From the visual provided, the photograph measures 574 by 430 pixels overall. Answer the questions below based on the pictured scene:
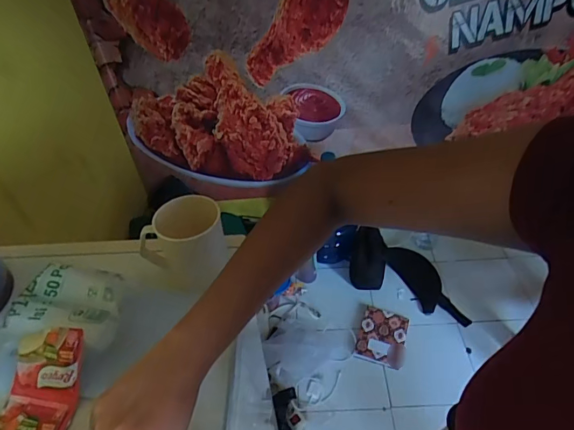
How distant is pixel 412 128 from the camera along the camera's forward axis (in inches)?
69.77

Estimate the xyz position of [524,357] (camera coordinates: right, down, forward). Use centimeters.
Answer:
(15.9, 9.5, 28.8)

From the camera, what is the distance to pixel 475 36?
1419mm

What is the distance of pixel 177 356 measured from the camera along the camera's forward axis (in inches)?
13.85

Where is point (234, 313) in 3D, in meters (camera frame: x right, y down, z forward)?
(-0.046, 0.085, 0.374)

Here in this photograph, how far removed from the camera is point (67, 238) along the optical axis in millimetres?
1460

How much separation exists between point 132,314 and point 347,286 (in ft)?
4.38

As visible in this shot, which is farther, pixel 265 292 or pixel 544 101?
pixel 544 101

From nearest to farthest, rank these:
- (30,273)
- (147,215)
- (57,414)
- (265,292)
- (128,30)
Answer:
(265,292)
(57,414)
(30,273)
(128,30)
(147,215)

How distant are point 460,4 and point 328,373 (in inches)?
50.59

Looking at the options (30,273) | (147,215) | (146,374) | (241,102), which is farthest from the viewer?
(147,215)

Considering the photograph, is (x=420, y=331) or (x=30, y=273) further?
(x=420, y=331)

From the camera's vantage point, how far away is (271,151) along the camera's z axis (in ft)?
5.84

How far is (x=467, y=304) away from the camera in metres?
1.67

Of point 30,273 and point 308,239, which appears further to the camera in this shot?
point 30,273

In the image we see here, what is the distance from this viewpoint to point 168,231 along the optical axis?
533mm

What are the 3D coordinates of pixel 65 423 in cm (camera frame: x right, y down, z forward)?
(-23.0, 21.6, 44.6)

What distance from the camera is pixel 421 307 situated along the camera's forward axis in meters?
1.70

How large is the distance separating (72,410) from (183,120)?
1330mm

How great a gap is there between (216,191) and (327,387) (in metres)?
0.95

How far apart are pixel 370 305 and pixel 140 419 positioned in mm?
1521

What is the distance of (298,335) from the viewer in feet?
5.40

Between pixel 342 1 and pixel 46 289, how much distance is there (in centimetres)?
117.7
